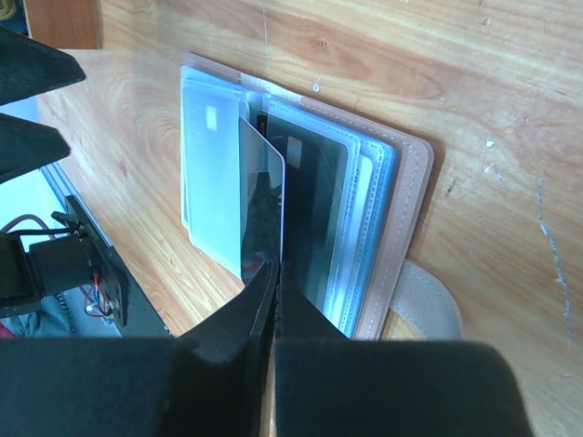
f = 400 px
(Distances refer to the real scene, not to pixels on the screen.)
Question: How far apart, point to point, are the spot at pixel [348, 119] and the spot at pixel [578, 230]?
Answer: Approx. 77 millimeters

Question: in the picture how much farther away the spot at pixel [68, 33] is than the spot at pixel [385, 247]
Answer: Approx. 161 millimeters

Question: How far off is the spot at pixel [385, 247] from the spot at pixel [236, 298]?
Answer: Approx. 62 millimeters

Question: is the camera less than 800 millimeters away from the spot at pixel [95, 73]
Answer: Yep

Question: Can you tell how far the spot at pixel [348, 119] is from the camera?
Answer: Approx. 142 millimeters

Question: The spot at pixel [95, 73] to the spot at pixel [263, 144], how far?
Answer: Approx. 266 millimeters

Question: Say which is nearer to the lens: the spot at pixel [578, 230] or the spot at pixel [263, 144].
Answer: The spot at pixel [578, 230]

